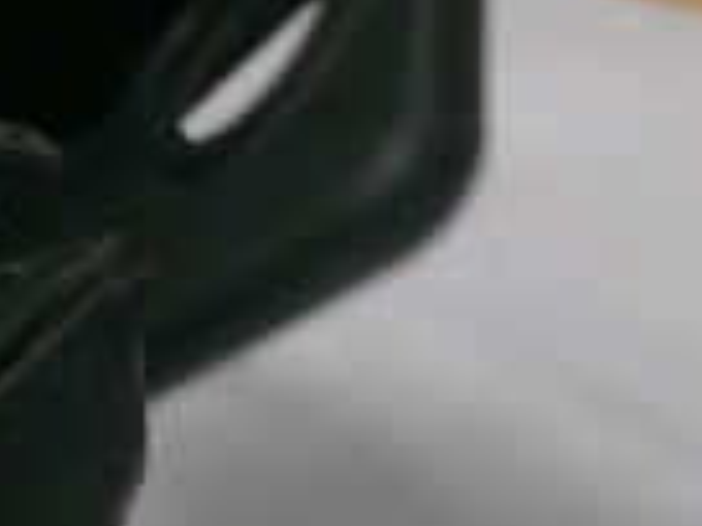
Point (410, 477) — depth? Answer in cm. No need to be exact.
33
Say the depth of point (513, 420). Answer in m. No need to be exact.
0.33
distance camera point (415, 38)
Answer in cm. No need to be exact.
12
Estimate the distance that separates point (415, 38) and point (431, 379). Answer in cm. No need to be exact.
25
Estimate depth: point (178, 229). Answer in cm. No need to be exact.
14
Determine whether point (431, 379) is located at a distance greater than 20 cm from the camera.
Yep
